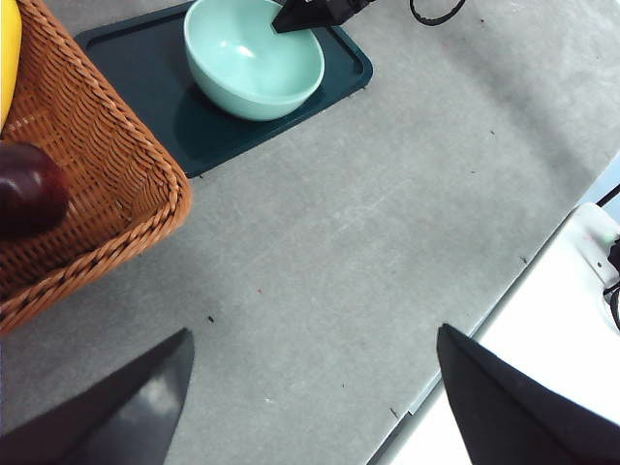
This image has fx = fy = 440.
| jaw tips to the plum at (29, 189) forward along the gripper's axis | 5.7 in |
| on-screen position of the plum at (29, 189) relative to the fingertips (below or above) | above |
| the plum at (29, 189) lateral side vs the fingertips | left |
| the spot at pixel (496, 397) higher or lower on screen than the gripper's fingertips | lower |
